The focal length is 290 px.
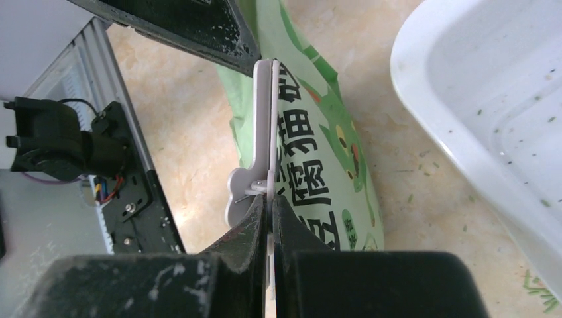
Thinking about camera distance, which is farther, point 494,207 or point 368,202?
point 368,202

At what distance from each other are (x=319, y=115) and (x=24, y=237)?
643 mm

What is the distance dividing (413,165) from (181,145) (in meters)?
0.306

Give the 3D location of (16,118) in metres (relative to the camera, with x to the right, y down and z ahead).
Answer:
(-0.298, -0.047, 0.318)

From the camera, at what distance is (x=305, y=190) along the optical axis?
161mm

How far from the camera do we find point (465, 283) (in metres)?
0.033

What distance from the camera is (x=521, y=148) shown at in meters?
0.246

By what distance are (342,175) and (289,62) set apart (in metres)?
0.080

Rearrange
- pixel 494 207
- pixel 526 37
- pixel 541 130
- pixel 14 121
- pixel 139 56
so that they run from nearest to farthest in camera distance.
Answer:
pixel 494 207 → pixel 526 37 → pixel 541 130 → pixel 14 121 → pixel 139 56

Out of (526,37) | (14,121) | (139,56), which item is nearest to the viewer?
(526,37)

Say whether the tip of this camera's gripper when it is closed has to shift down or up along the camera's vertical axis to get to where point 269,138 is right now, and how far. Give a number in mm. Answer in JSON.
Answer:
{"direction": "up", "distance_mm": 32}

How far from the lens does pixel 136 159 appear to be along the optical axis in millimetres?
439

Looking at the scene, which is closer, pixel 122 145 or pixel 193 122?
pixel 193 122

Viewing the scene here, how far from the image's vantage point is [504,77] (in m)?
0.254

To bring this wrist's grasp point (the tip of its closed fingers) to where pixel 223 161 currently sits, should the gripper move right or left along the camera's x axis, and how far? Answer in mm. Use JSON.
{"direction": "left", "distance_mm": 73}

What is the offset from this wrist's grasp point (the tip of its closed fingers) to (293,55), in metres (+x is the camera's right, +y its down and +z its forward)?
(0.012, -0.090, 0.039)

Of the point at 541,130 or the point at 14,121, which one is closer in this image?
the point at 541,130

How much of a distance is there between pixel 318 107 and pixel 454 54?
0.284 feet

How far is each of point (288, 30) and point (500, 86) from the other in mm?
206

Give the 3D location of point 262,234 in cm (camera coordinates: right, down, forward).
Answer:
(-0.6, 2.4, 9.2)

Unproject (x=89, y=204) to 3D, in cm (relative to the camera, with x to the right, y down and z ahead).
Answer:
(-32.3, 7.3, 47.7)

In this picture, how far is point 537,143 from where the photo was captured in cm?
24.2

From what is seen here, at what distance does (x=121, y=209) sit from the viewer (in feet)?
1.422

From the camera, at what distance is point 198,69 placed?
0.423 meters

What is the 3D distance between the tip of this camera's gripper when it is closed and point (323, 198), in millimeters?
31

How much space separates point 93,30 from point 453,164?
668 mm

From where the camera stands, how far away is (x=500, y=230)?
0.247m
